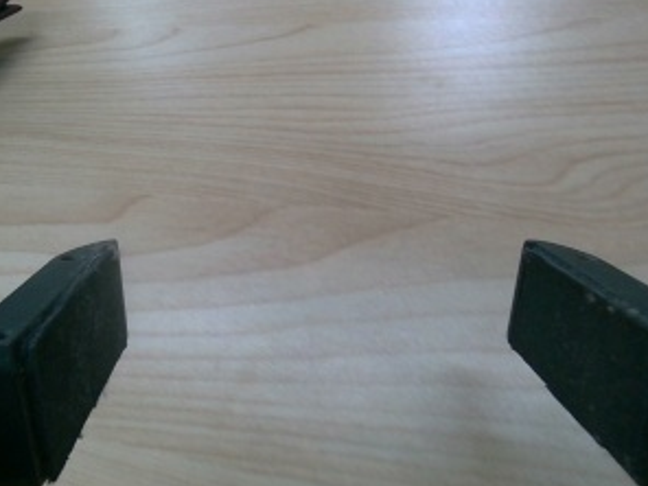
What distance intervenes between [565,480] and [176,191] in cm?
14.9

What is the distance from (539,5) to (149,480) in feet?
0.730

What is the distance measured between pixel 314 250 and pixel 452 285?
0.044 metres

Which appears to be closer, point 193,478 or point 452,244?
point 193,478

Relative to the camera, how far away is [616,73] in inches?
7.01

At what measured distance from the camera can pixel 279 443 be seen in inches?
5.11

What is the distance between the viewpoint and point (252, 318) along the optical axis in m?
0.148

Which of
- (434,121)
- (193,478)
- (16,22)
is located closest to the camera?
(193,478)

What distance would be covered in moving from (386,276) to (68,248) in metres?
0.117

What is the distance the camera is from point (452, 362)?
13.6cm

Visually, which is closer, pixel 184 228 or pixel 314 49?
pixel 184 228

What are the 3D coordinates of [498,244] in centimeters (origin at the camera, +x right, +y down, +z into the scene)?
(5.3, 0.0, 15.1)

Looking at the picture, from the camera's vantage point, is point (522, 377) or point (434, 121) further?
point (434, 121)

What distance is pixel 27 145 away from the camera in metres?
0.199

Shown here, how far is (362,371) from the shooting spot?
137 mm

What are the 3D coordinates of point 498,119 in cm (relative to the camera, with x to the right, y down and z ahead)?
(6.1, -4.4, 17.4)

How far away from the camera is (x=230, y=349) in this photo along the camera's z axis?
144mm

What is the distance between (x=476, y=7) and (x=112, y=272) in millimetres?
185

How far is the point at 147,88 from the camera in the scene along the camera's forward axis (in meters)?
0.207

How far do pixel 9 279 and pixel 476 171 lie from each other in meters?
0.172

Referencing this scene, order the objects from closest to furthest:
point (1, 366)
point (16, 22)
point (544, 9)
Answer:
point (1, 366)
point (544, 9)
point (16, 22)

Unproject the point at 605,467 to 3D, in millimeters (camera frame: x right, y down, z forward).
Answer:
(67, 54, 120)

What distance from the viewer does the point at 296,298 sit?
150mm
